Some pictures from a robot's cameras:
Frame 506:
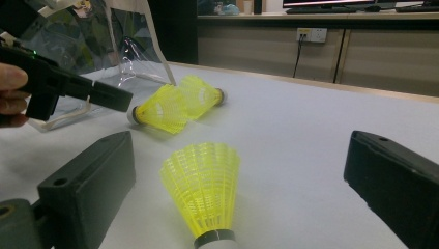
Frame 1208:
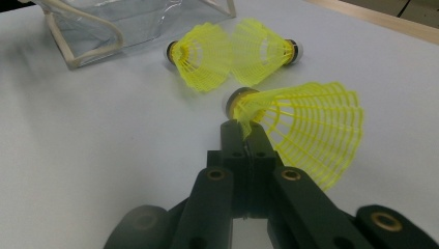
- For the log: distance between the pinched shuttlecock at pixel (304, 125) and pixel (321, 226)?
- Approximately 12.6 cm.
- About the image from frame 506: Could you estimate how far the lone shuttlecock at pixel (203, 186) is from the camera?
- About 15.1 cm.
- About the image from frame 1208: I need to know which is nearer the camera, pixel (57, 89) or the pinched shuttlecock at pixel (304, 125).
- The pinched shuttlecock at pixel (304, 125) is nearer.
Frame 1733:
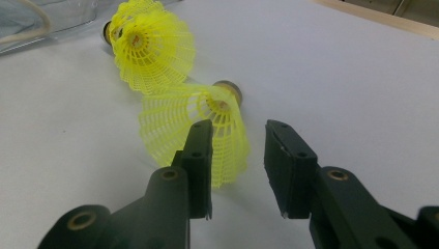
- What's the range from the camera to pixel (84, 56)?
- Pixel (84, 56) sits about 23.1 cm away.
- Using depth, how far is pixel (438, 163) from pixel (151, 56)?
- The distance is about 23.8 cm.
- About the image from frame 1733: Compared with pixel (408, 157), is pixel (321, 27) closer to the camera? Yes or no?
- No.
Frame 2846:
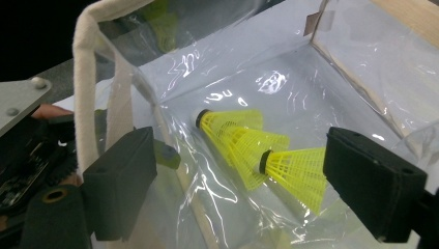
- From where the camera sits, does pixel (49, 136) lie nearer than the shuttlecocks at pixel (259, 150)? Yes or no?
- Yes.
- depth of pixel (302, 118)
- I'd estimate 26.9 cm.
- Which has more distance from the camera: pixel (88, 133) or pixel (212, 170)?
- Pixel (212, 170) sits farther back.
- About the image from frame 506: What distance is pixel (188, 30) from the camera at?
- The camera is 139.3 cm from pixel (188, 30).
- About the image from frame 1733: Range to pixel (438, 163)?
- About 15.0 cm from the camera.
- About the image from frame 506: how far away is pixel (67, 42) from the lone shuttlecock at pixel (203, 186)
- Roughly 31.9 cm in a straight line.
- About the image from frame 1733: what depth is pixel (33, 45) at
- 24.3 cm.
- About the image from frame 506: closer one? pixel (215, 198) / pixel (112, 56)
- Pixel (215, 198) is closer.
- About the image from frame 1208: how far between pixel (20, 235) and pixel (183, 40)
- Estimated: 20.0 cm.
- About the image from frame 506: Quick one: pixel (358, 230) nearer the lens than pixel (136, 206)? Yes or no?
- Yes.
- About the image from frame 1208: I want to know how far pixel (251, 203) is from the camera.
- Maybe 8.1 cm.
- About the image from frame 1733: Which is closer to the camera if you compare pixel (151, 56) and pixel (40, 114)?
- Going with pixel (40, 114).
